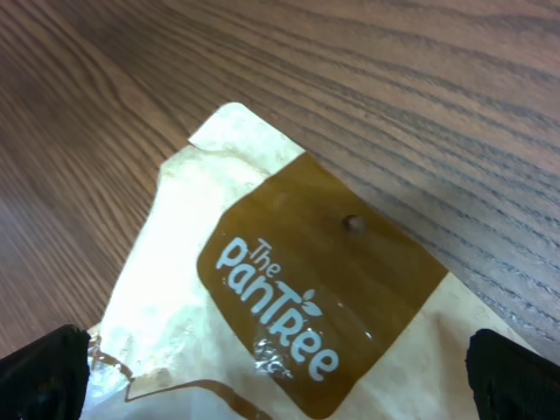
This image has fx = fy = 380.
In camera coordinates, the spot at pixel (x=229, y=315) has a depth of 124mm.
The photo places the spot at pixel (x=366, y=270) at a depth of 123mm.
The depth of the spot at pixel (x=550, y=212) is 126mm.
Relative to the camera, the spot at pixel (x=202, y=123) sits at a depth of 176mm.
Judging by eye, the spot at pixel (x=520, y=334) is 123mm from the camera.
